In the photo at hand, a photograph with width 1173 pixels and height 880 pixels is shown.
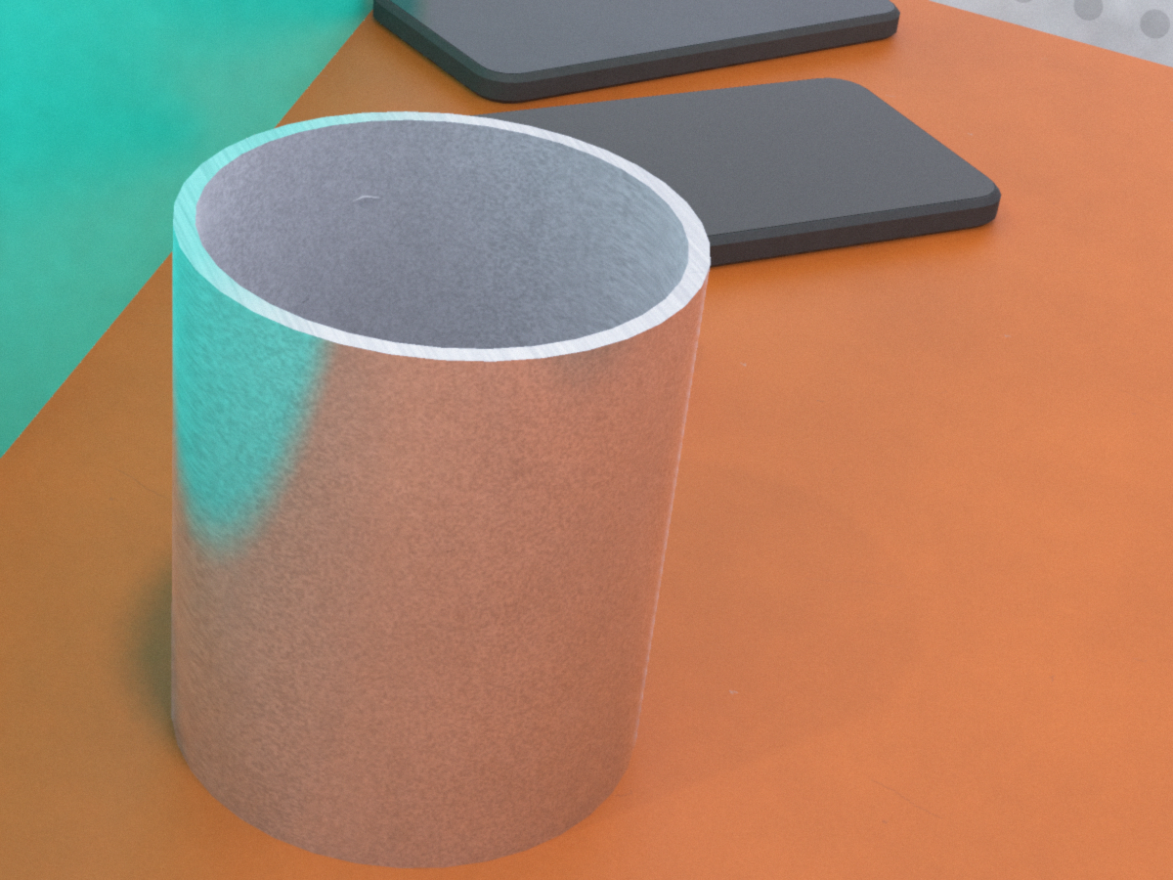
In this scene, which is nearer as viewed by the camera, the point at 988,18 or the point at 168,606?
the point at 168,606

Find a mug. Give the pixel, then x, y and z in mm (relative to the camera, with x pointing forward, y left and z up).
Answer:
[420,492], at (278, 22, -7)

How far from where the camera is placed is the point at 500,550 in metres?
0.285

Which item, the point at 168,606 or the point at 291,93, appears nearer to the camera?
the point at 168,606

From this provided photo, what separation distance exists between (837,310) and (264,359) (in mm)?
223

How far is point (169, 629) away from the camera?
35.5cm

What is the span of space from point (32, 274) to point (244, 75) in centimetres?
11.8

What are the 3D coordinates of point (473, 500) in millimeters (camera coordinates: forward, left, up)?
(279, 15, -8)

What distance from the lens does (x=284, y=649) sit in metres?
0.297

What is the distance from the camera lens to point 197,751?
0.322 m

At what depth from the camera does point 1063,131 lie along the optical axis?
0.575m

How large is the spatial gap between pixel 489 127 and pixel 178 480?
73 millimetres

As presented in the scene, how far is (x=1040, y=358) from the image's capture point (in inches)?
18.35

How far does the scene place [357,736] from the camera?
0.986 ft

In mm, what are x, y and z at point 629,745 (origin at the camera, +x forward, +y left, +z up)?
(334, -7, -48)

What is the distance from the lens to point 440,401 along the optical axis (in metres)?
0.270

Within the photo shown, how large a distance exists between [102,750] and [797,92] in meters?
0.297

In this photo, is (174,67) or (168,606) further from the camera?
(174,67)
